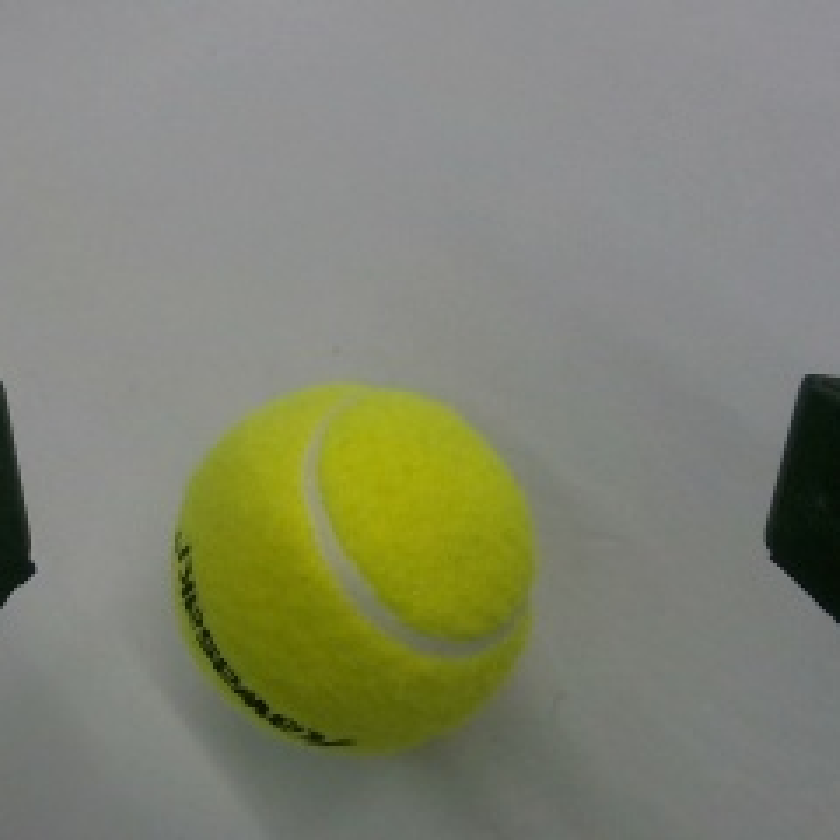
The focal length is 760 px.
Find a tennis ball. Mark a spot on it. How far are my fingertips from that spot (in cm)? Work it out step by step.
Where the fingertips would meet: pixel (401, 478), depth ≈ 11.2 cm
Tennis ball: pixel (355, 540), depth ≈ 11.4 cm
Forward = object depth − fingertip depth = 11.4 − 11.2 = 0.2 cm
Right of the fingertips ≈ -0.7 cm
Down from the fingertips ≈ 1.0 cm
Total distance = √(forward² + right² + down²) = √(0.2² + (-0.7)² + 1.0²) = 1.2 cm
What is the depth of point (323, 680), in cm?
11.4
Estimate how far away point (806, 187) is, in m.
0.226
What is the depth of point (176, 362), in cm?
20.6
